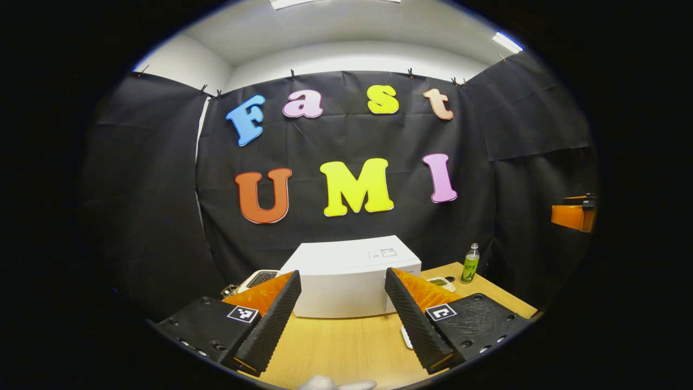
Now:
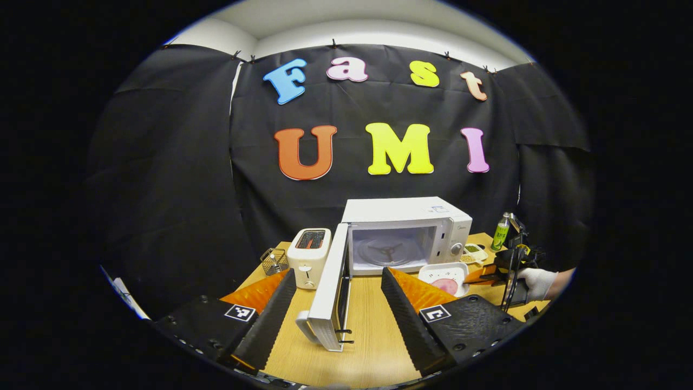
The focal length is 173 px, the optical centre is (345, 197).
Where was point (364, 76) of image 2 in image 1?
[319, 110]
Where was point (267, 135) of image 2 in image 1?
[229, 178]
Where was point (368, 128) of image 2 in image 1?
[322, 168]
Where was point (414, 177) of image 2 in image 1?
[373, 215]
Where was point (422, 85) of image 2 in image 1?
[379, 114]
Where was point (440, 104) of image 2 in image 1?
[400, 131]
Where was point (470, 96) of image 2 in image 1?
[434, 117]
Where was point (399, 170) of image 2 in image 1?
[356, 210]
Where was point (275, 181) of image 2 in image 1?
[239, 223]
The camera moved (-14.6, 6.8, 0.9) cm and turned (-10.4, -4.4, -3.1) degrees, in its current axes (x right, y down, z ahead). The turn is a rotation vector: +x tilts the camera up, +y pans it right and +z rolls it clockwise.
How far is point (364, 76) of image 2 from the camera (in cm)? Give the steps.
Match in image 1: (319, 110)
Lens distortion: too large to triangulate
Estimated depth ~ 69.4 cm
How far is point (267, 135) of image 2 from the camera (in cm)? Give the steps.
Match in image 1: (229, 178)
Lens distortion: too large to triangulate
Estimated depth ~ 74.7 cm
